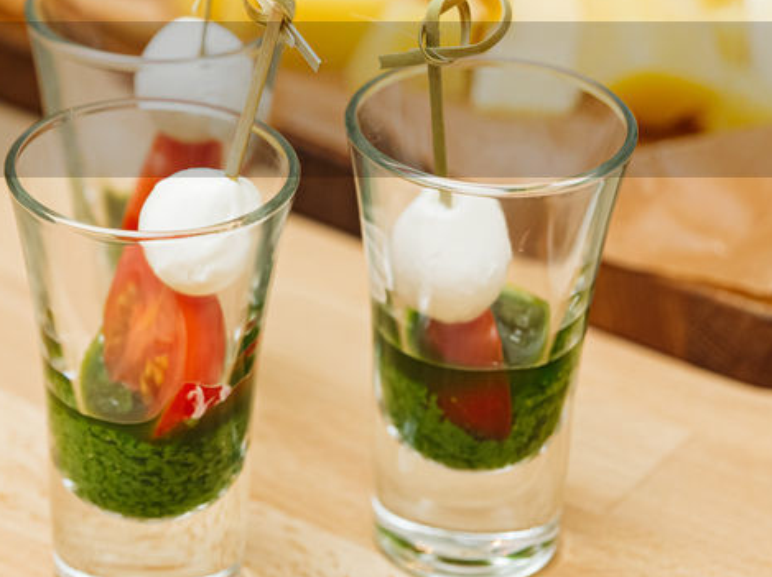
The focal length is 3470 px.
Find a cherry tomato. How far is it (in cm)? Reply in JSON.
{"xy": [160, 334], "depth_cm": 52.3}
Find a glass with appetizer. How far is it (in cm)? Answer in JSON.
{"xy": [481, 288], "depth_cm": 53.0}
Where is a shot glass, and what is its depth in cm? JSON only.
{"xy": [144, 364], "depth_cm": 52.6}
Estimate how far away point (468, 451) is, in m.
0.548
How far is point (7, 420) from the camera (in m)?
0.610
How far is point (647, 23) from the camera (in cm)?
64.8
